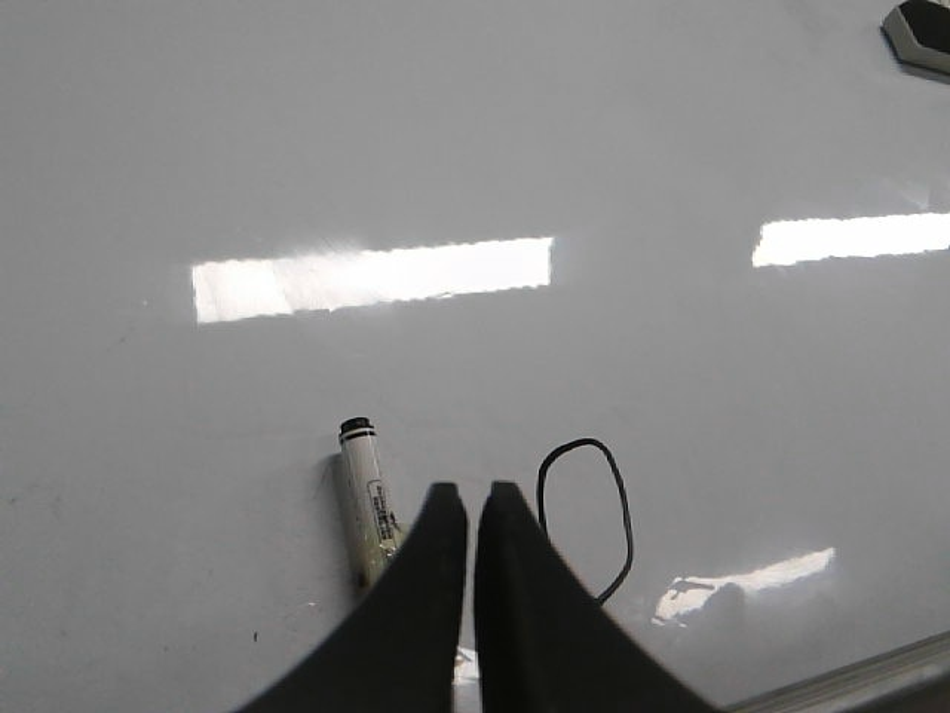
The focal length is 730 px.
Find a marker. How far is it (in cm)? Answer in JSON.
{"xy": [374, 534], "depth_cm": 29.2}
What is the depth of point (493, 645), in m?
0.09
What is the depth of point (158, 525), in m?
0.28
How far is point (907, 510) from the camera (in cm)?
41.5
